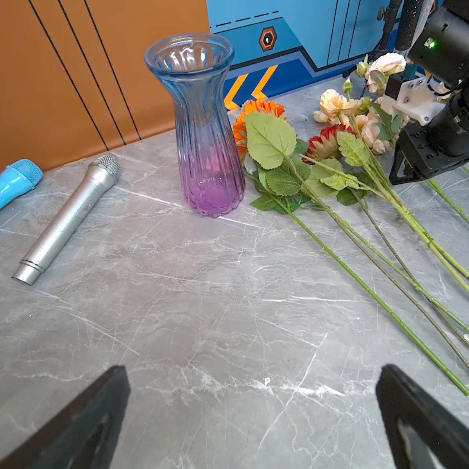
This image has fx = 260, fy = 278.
Is the ribbed vase @ (201,122) leftward or rightward of the gripper? Reply in plain English. -> With the gripper as reference, the ribbed vase @ (201,122) sits to the left.
What is the projected distance from the fingertips to the ribbed vase @ (201,122) along the approach direction? Give it in inches. Reply in plain English. -> In the pointing direction, the distance still to close between the jaws and the ribbed vase @ (201,122) is 11.0in.
